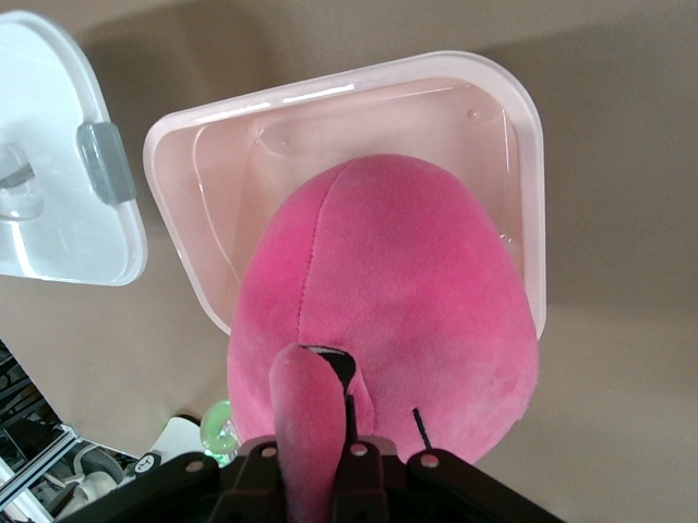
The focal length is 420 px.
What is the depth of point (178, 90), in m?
0.491
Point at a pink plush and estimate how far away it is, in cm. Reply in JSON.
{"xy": [382, 264], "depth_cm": 17.8}
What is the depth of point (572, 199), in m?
0.374
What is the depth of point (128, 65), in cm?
50.4
